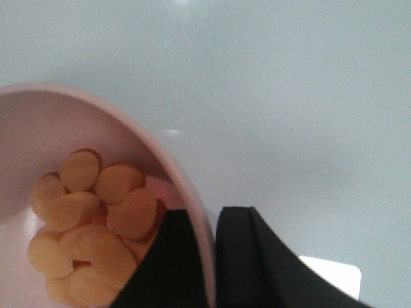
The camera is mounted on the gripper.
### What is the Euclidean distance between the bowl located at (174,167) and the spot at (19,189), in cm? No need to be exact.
8 centimeters

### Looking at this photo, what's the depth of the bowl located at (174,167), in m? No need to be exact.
0.18 meters

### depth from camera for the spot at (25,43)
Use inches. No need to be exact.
8 inches

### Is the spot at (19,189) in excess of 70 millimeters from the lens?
yes

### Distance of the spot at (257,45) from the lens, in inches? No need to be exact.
7 inches

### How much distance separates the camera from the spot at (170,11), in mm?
190 millimeters

